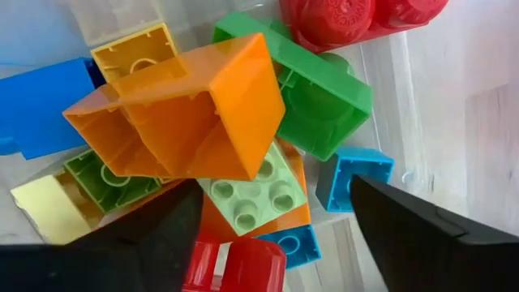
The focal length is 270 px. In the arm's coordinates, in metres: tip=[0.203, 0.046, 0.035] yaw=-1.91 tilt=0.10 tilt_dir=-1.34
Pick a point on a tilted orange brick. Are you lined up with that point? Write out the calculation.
Tilted orange brick: at (190, 113)
Spot straight below the gripper: (284, 190)
Error right in the picture: about -0.033 m
Error up in the picture: about 0.035 m
Picture right, in the arm's axes = (cos(yaw), sin(yaw)) = (cos(-1.91), sin(-1.91)) = (-0.333, -0.943)
Picture up, in the arm's axes = (-sin(yaw), cos(yaw)) = (0.943, -0.333)
Move = error right * picture right + error up * picture up = -0.033 * (-0.333, -0.943) + 0.035 * (0.943, -0.333) = (0.044, 0.019) m
Goal = tip + move = (0.203, 0.046) + (0.044, 0.019) = (0.247, 0.065) m
Distance to move = sqrt(0.044^2 + 0.019^2) = 0.048 m
Lined up (within 0.02 m)? 0.048 >= 0.02, so no
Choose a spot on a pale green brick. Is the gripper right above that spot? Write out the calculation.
Pale green brick: at (255, 195)
Spot straight below the gripper: (284, 190)
Error right in the picture: about -0.012 m
Error up in the picture: about 0.003 m
Picture right, in the arm's axes = (cos(yaw), sin(yaw)) = (cos(-1.91), sin(-1.91)) = (-0.333, -0.943)
Picture up, in the arm's axes = (-sin(yaw), cos(yaw)) = (0.943, -0.333)
Move = error right * picture right + error up * picture up = -0.012 * (-0.333, -0.943) + 0.003 * (0.943, -0.333) = (0.007, 0.010) m
Goal = tip + move = (0.203, 0.046) + (0.007, 0.010) = (0.210, 0.056) m
Distance to move = sqrt(0.007^2 + 0.010^2) = 0.012 m
Lined up (within 0.02 m)? 0.012 < 0.02, so yes
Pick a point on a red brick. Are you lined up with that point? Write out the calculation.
Red brick: at (239, 268)
Spot straight below the gripper: (284, 190)
Error right in the picture: about -0.019 m
Error up in the picture: about -0.035 m
Picture right, in the arm's axes = (cos(yaw), sin(yaw)) = (cos(-1.91), sin(-1.91)) = (-0.333, -0.943)
Picture up, in the arm's axes = (-sin(yaw), cos(yaw)) = (0.943, -0.333)
Move = error right * picture right + error up * picture up = -0.019 * (-0.333, -0.943) + (-0.035) * (0.943, -0.333) = (-0.027, 0.030) m
Goal = tip + move = (0.203, 0.046) + (-0.027, 0.030) = (0.176, 0.076) m
Distance to move = sqrt((-0.027)^2 + 0.030^2) = 0.040 m
Lined up (within 0.02 m)? 0.040 >= 0.02, so no
